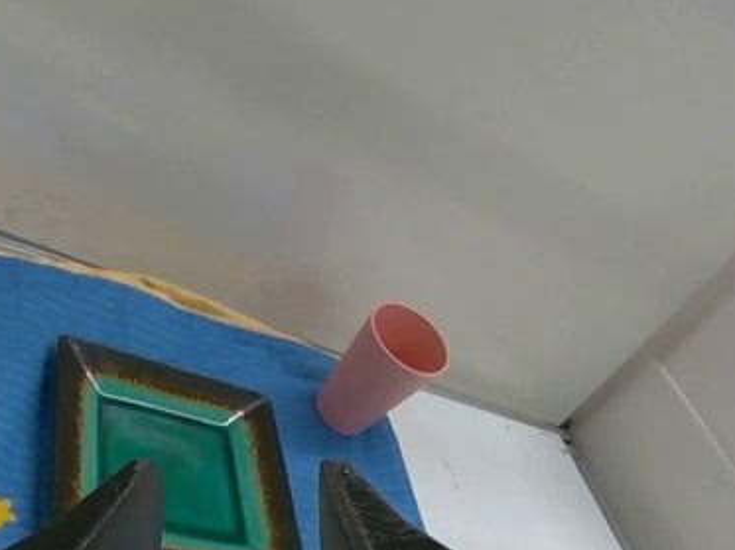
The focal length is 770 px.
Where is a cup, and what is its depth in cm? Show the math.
Position in the image: (379, 367)
Edge pixels: (317, 409), (433, 324)
Size in pixels = √((433 - 317)² + (409 - 324)²) = 144 px
Actual size ≈ 14.2 cm
Depth = focal length · actual size / size in pixels = 770 · 14.2 / 144 = 75.9 cm
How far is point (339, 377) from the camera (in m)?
0.76
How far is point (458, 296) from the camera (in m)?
0.90
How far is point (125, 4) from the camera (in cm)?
60.4
